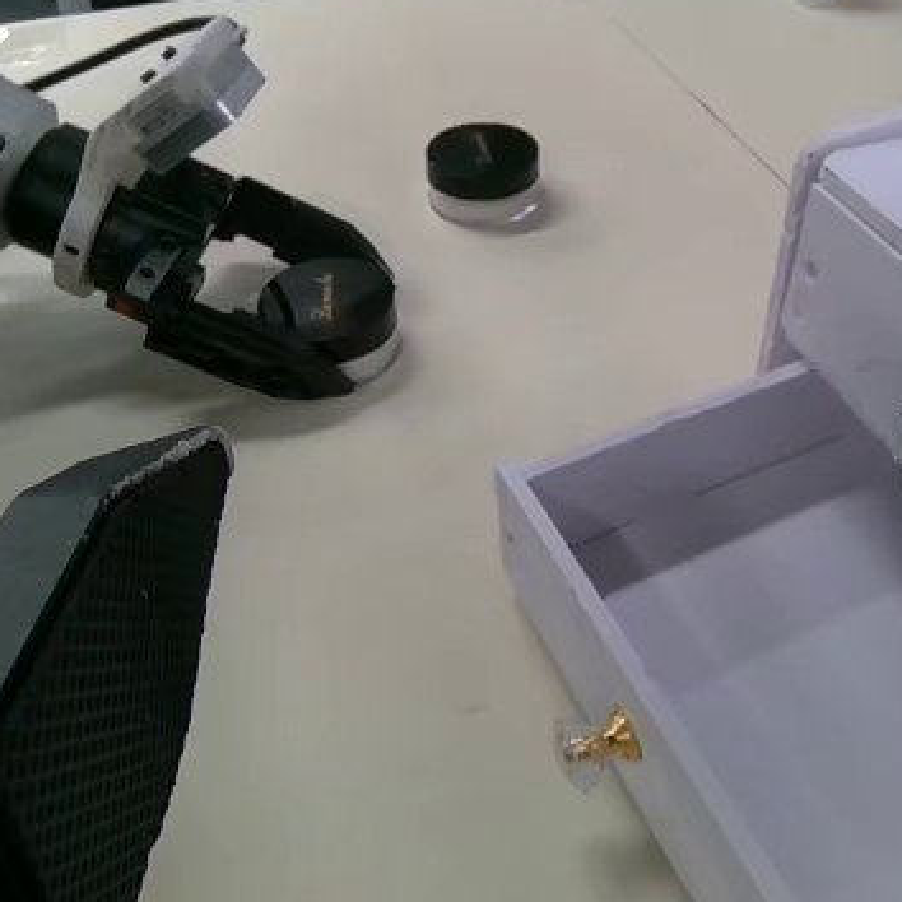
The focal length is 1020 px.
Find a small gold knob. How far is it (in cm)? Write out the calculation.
Location: (594, 750)
Opposite edges: (561, 762), (635, 735)
Span in pixels = sqrt((635 - 561)**2 + (762 - 735)**2) = 79 px
True span ~ 2.0 cm
Depth = focal length * true span / span in pixels = 1020 * 2.0 / 79 = 25.8 cm
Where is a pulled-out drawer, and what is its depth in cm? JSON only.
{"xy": [730, 577], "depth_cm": 31.3}
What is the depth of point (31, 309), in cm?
42.7
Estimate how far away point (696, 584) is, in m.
0.311
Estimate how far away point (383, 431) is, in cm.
37.2
